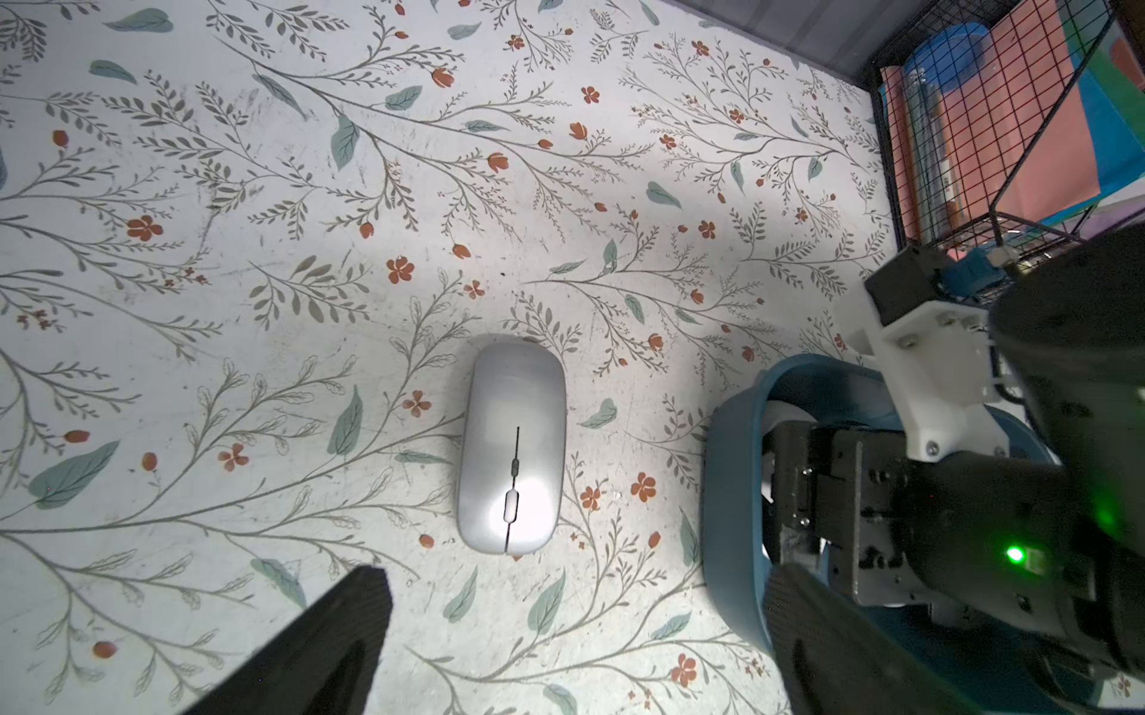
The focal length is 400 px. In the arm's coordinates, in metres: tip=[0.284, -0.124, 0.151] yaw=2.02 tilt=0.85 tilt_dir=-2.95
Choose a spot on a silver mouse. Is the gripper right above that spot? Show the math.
Silver mouse: at (513, 445)
Where the gripper would land: (505, 545)
Gap right in the image ≈ 0.001 m
Gap up in the image ≈ 0.045 m
Image right, in the arm's axes = (cos(yaw), sin(yaw)) = (cos(2.02), sin(2.02)) = (-0.434, 0.901)
Image up, in the arm's axes = (-sin(yaw), cos(yaw)) = (-0.901, -0.434)
Move = gap right · image right + gap up · image up = 0.001 · (-0.434, 0.901) + 0.045 · (-0.901, -0.434) = (-0.041, -0.019) m
New position = tip + move = (0.284, -0.124) + (-0.041, -0.019) = (0.243, -0.143) m
Distance to move = √((-0.041)² + (-0.019)²) = 0.045 m
Lined up (within 0.02 m)? 0.045 ≥ 0.02, so no
